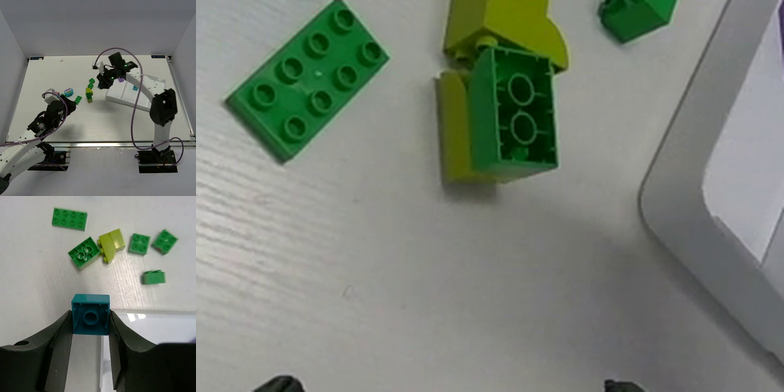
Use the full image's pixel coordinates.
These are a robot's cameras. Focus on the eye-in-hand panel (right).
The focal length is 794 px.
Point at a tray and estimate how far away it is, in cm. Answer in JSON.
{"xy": [718, 251], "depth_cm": 40.6}
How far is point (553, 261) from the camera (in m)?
0.382
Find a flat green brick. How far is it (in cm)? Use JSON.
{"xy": [309, 79], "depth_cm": 30.3}
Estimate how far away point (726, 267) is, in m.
0.415
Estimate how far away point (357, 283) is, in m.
0.321
